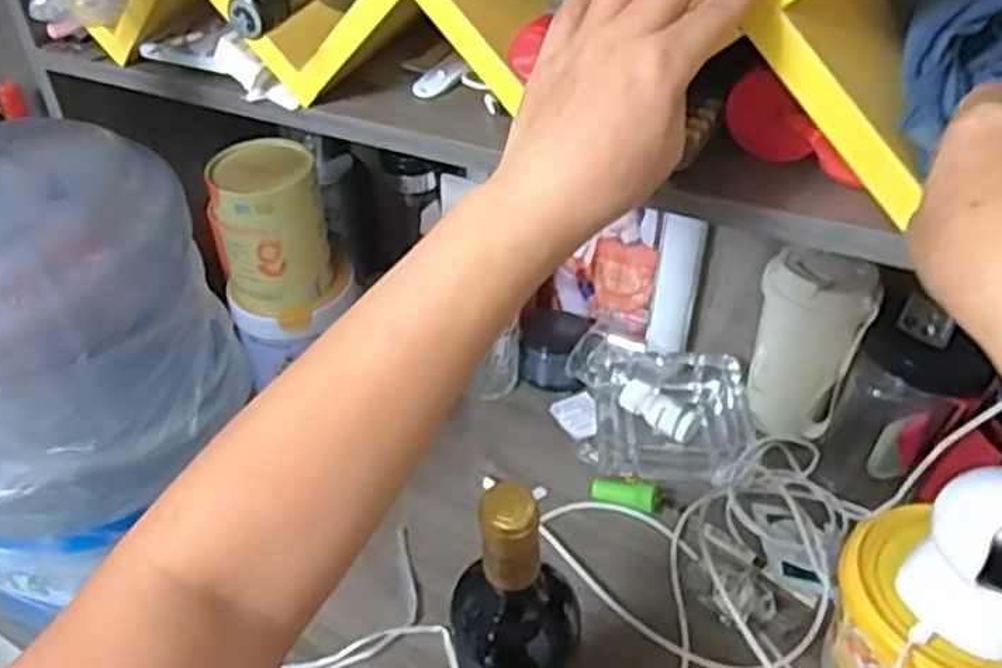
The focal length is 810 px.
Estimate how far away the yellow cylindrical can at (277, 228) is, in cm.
78.0
